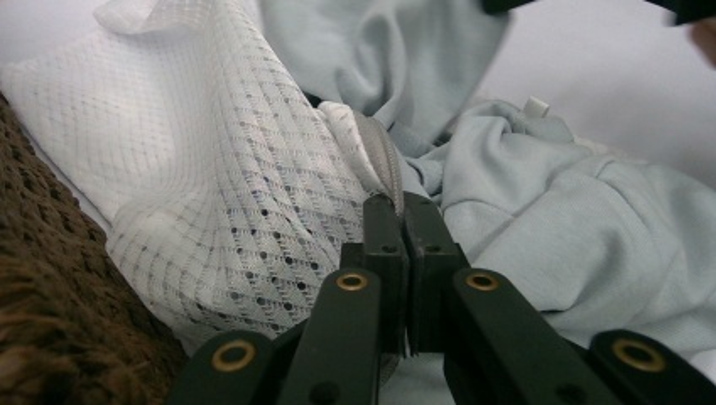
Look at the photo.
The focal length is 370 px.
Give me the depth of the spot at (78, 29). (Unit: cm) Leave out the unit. 26.3
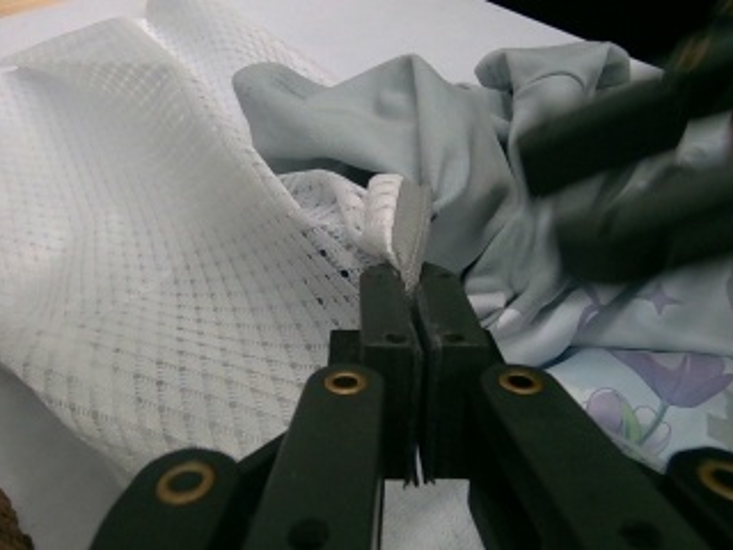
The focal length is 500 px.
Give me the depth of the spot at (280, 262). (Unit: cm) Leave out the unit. 17.3
